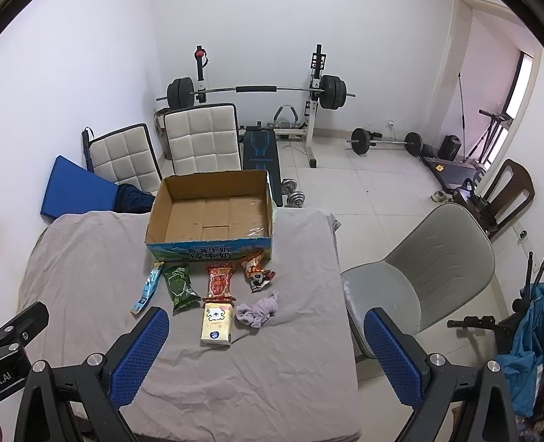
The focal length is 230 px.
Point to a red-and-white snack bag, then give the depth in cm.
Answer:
(257, 273), 55.1 cm

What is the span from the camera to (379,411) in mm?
792

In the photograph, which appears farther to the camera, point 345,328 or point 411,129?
point 411,129

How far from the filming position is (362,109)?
212.9 cm

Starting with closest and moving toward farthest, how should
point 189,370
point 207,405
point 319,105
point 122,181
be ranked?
point 207,405
point 189,370
point 122,181
point 319,105

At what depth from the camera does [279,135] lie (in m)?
2.255

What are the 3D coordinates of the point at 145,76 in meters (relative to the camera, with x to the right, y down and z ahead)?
(-1.022, -1.222, 1.461)

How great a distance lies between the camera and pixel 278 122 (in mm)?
2174

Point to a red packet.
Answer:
(219, 283)

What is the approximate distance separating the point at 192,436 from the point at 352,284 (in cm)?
76.6

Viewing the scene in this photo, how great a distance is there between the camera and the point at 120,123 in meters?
1.241

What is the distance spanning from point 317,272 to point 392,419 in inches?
39.92

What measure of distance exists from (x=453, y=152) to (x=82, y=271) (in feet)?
11.419

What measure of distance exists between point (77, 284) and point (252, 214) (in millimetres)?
610

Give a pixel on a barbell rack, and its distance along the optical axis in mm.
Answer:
(261,89), 1662 mm

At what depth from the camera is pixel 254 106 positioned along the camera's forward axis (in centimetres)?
203.7

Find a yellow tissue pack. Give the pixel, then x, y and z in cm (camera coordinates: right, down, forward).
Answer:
(217, 323), at (-11.9, 22.0, 46.5)

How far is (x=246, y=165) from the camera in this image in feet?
5.726

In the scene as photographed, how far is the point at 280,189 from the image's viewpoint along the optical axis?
1661 millimetres

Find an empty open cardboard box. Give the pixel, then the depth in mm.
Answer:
(211, 216), 701 mm

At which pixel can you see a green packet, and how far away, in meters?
(181,287), 0.525 meters

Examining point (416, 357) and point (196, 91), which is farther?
point (196, 91)

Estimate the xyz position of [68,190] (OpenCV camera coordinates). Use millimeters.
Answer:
(-904, -164, 749)
